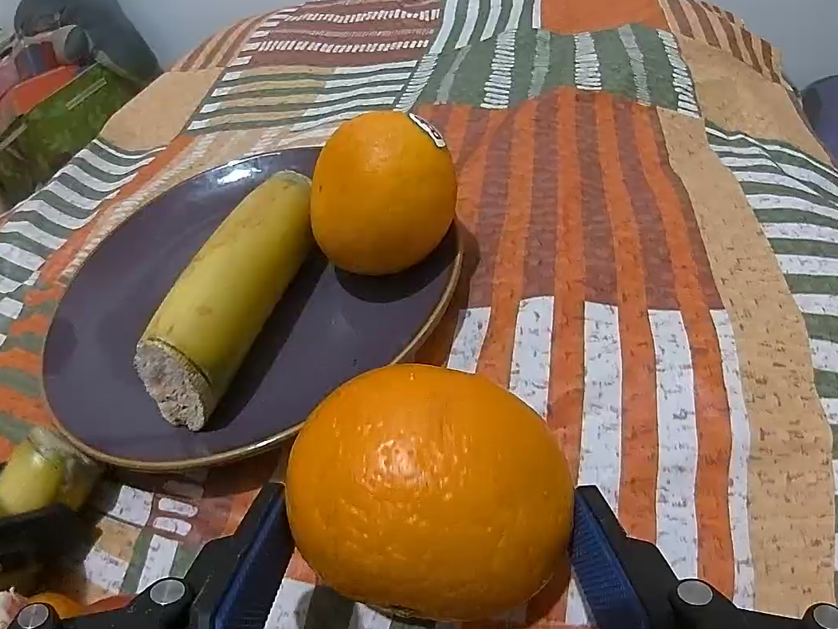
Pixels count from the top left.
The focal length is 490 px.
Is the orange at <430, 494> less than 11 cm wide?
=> yes
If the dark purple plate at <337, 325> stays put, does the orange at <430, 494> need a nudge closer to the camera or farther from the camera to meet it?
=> farther
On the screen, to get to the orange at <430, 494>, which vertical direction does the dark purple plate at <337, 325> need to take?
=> down
